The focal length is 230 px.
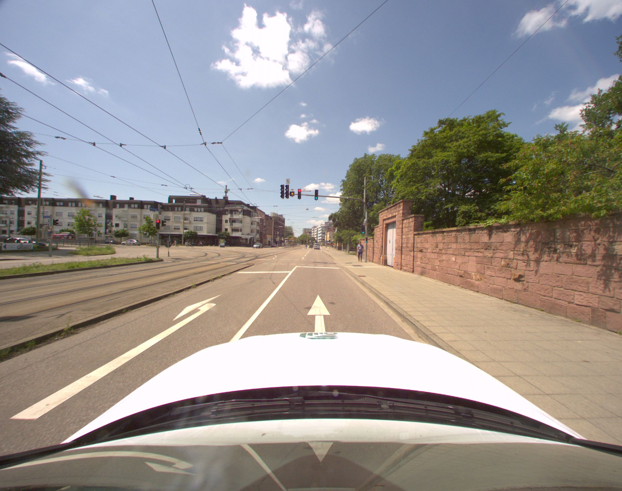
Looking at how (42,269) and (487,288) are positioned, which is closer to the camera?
(487,288)

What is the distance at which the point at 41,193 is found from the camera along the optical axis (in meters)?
31.4

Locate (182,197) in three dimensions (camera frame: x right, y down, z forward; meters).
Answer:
(-41.52, -14.40, 72.77)

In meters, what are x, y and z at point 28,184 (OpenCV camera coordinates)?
(-32.68, -6.69, 26.52)

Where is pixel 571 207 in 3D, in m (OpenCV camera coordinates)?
(4.22, -0.59, 3.84)

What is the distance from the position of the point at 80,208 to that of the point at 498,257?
8398 cm

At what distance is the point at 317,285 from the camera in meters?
8.31

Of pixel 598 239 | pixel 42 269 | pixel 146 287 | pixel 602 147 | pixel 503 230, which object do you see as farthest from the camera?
pixel 42 269

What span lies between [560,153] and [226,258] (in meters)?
21.5

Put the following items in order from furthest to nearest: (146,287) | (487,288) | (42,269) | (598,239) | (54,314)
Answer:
(42,269) > (146,287) > (487,288) > (54,314) > (598,239)

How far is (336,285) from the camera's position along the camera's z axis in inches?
329

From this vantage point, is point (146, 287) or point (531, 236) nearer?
point (531, 236)

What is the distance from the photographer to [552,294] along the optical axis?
468cm

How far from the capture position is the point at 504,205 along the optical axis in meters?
5.02

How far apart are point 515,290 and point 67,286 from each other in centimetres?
1262

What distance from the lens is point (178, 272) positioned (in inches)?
438

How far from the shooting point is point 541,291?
16.0 ft

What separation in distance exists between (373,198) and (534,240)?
23.7 m

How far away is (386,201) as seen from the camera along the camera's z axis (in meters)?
28.5

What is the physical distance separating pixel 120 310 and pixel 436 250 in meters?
10.0

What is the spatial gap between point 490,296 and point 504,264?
2.92 feet

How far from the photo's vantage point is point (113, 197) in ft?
228

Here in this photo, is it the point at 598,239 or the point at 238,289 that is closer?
the point at 598,239
